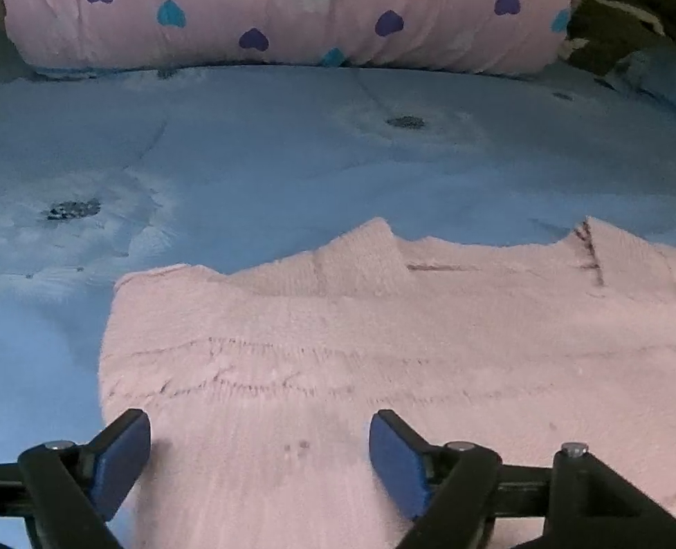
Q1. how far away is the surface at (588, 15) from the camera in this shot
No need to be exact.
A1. roughly 97 centimetres

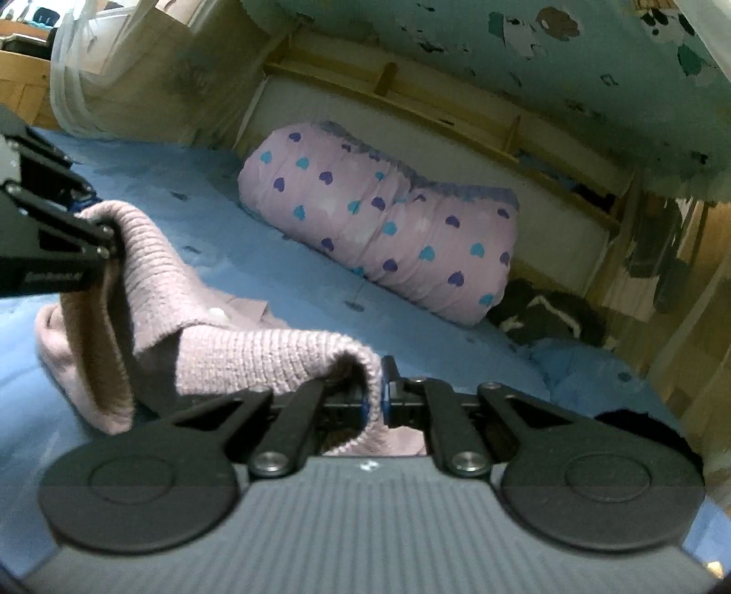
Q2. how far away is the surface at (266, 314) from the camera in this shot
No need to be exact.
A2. roughly 49 centimetres

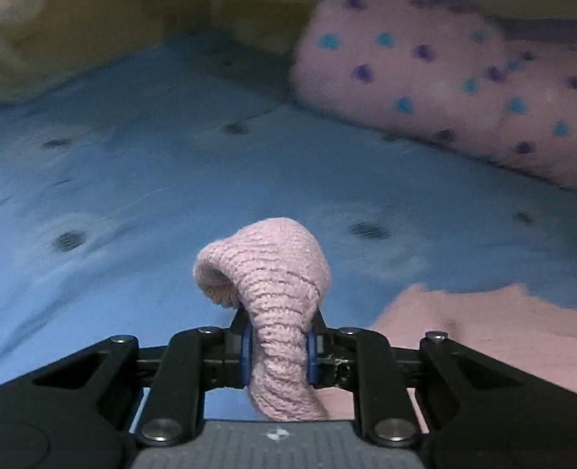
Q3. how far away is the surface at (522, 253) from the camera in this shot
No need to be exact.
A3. roughly 55 centimetres

